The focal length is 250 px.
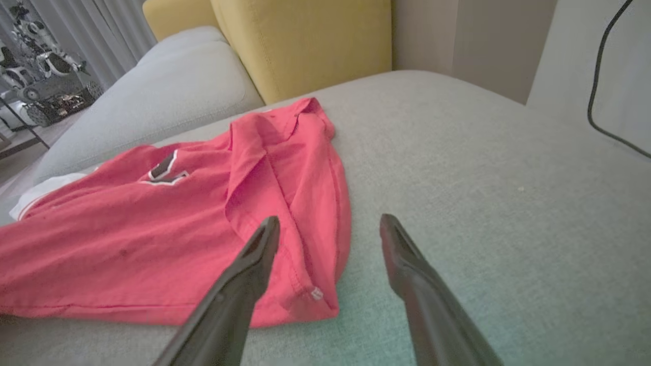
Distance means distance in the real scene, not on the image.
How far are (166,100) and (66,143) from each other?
250 millimetres

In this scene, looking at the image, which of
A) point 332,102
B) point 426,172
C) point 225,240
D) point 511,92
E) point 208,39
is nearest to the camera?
point 225,240

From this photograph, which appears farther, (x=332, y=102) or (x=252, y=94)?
(x=252, y=94)

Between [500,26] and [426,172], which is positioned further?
[500,26]

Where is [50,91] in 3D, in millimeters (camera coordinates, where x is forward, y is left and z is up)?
(2299, 2702, 1095)

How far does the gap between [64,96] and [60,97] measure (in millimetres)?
35

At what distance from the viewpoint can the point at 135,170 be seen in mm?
257

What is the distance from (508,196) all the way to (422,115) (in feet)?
0.473

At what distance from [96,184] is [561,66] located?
80.5 cm

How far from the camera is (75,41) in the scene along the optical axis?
2.554 meters

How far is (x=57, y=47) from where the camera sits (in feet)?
7.395

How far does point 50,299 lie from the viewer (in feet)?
0.541

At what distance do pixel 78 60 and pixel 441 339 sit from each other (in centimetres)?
377.6

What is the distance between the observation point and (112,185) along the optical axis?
246 millimetres

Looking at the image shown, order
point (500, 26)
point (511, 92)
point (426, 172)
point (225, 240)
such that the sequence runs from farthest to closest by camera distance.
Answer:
point (511, 92) > point (500, 26) > point (426, 172) > point (225, 240)

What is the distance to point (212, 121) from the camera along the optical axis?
570 mm

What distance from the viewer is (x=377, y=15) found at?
1.663 ft

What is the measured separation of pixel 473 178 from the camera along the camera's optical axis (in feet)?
0.678

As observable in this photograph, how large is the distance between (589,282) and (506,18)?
521 millimetres

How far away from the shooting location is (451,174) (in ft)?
0.702

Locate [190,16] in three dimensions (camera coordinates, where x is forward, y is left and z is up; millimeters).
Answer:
(2172, 1212, 1674)

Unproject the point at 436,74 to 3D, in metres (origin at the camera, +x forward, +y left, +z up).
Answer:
(0.419, -0.185, 0.217)

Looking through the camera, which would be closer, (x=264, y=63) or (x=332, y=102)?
(x=332, y=102)
